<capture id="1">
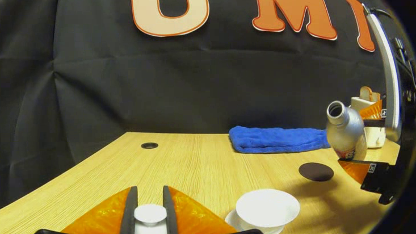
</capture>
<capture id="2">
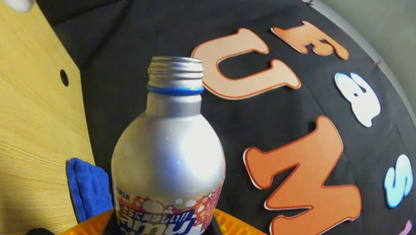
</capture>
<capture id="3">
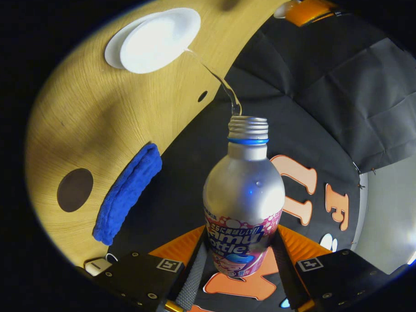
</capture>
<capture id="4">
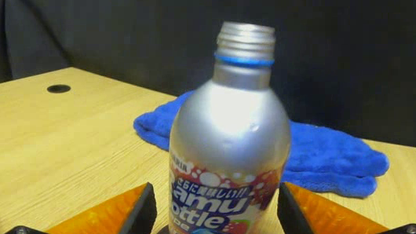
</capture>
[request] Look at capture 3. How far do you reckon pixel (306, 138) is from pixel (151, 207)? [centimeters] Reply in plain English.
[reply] The distance from pixel (306, 138) to pixel (151, 207) is 78.8 centimeters.
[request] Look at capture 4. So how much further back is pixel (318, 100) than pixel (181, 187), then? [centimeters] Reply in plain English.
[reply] The offset in depth of pixel (318, 100) relative to pixel (181, 187) is 26.5 centimeters.
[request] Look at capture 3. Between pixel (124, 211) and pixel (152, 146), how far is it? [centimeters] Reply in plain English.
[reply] In the real scene, pixel (152, 146) and pixel (124, 211) are separated by 23.1 centimeters, point to point.
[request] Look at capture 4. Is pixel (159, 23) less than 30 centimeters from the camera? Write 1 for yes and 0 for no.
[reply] 0
